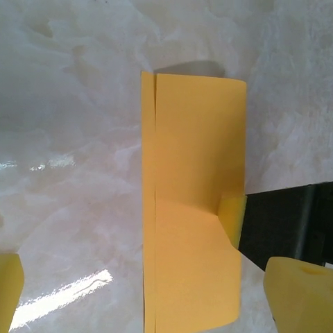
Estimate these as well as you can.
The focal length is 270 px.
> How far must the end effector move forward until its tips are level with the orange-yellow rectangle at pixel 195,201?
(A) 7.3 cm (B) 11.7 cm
(B) 11.7 cm
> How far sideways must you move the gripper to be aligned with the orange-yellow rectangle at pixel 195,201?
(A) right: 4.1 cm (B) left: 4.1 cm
(A) right: 4.1 cm
